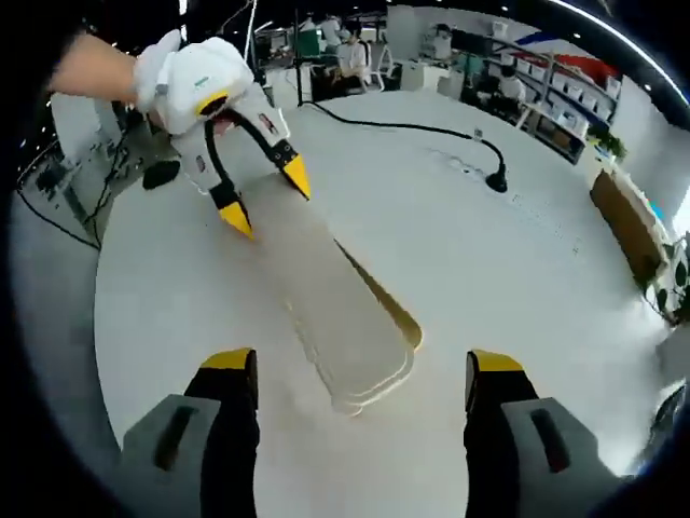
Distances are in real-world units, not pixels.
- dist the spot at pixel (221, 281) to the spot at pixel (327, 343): 0.126 metres
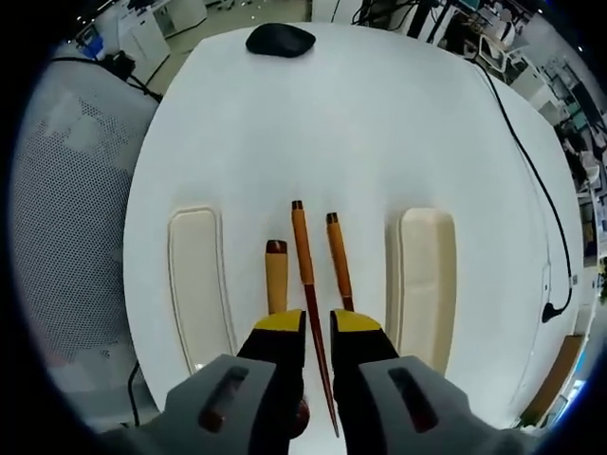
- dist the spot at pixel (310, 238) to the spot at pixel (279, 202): 0.037 metres
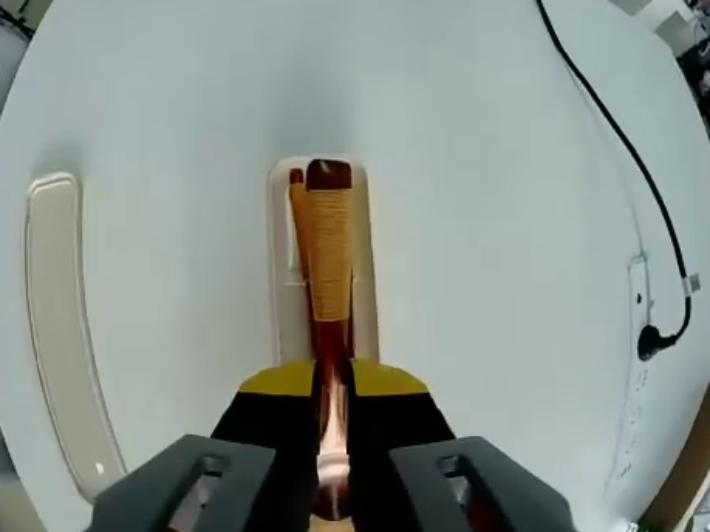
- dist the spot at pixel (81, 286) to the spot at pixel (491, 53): 0.359 metres
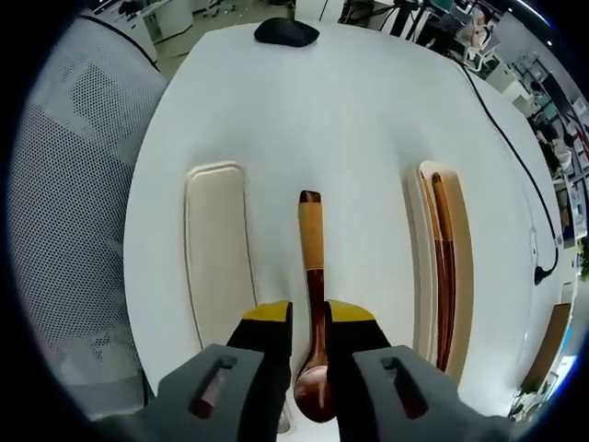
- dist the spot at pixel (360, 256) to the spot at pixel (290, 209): 0.062 metres
